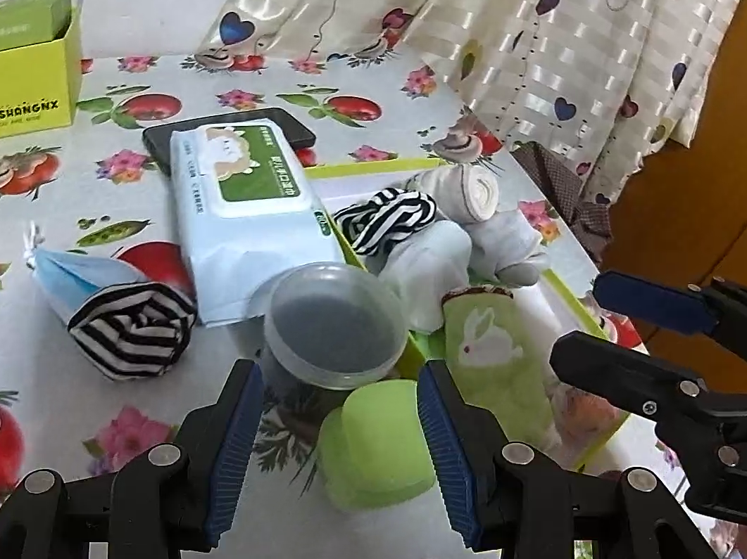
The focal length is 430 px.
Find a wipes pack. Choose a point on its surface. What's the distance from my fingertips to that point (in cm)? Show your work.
Where the fingertips would meet: at (334, 374), depth ≈ 13.1 cm
Wipes pack: at (250, 213), depth ≈ 24.1 cm
Ahead = object depth - fingertip depth = 24.1 - 13.1 = 11.0 cm
Right of the fingertips ≈ -4.8 cm
Down from the fingertips ≈ -6.2 cm
Straight-line distance = √(ahead² + right² + down²) = √(11.0² + (-4.8)² + (-6.2)²) = 13.5 cm
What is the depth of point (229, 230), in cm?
23.3
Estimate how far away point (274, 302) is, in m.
0.20
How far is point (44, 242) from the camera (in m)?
0.26
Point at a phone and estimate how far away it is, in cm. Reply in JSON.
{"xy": [156, 137], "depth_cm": 36.2}
